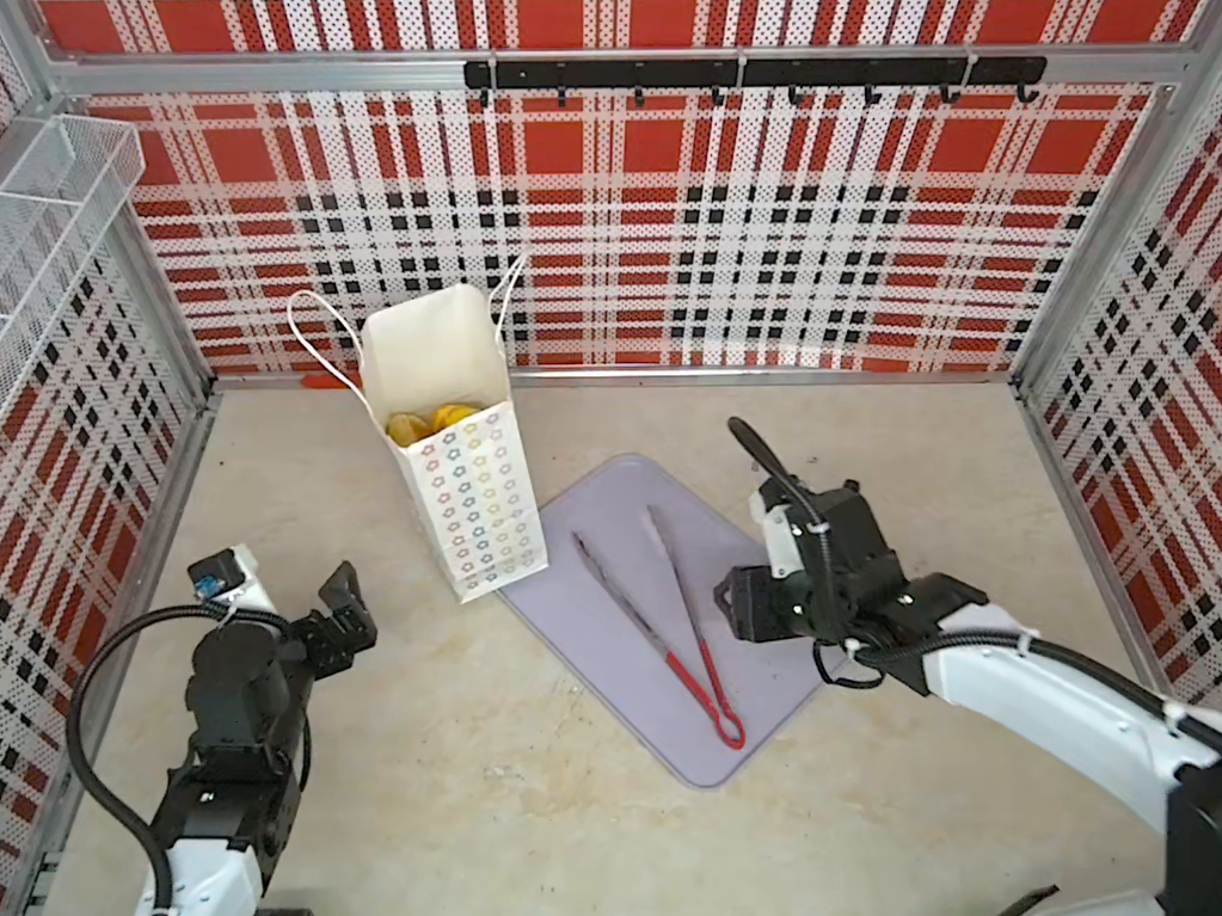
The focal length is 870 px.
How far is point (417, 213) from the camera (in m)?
1.079
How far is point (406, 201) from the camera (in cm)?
106.4
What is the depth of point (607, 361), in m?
1.276
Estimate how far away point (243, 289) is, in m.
1.157
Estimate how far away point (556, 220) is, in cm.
109.3
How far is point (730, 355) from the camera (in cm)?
127.2
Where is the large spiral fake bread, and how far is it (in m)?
(409, 428), 0.975 m
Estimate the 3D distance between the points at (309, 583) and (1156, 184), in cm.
100.8
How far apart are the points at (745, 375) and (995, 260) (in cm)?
36.3
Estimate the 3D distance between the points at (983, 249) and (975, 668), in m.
0.739
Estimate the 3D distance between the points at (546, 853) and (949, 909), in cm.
37.8
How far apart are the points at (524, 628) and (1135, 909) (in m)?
0.614
